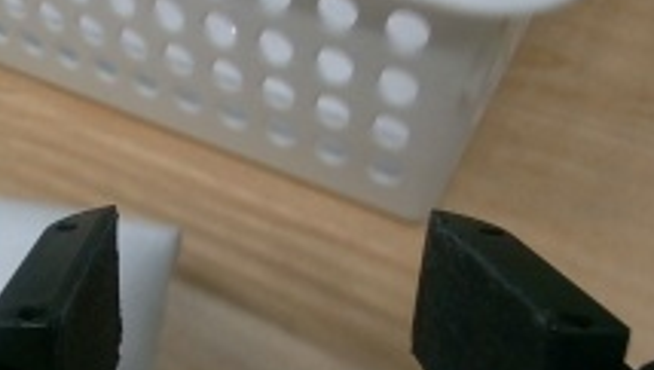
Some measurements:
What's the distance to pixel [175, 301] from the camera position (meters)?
It's about 0.175 meters away.
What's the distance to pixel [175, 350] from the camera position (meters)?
It's about 0.167 meters away.
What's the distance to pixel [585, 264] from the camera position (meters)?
It's about 0.190 meters away.
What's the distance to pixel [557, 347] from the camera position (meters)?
It's about 0.075 meters away.
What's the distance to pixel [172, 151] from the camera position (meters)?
It's about 0.207 meters away.
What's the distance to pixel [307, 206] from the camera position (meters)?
It's about 0.197 meters away.
